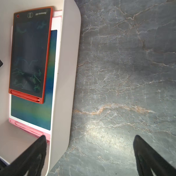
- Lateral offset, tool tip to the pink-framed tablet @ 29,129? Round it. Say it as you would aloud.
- Seven inches left.
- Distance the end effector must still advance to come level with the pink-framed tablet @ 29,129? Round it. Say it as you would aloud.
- Five inches.
